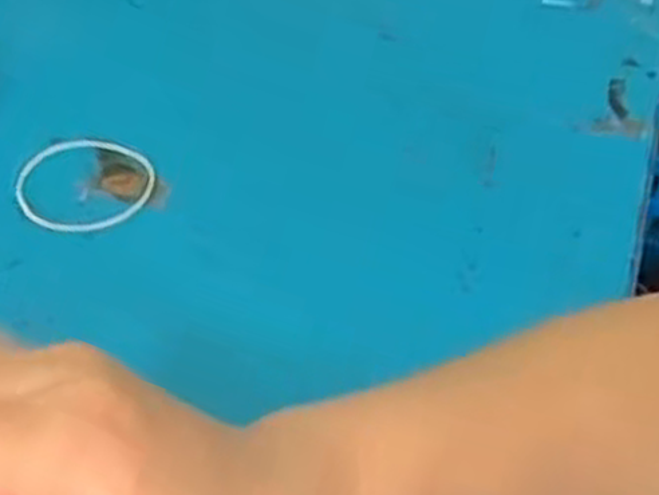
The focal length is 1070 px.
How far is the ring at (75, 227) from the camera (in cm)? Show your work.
Edge pixels: (14, 185), (156, 185)
Physical size: about 6.4 cm
Size in pixels = 156 - 14 = 142 px
Depth = focal length * physical size / size in pixels = 1070 * 6.4 / 142 = 48.2 cm
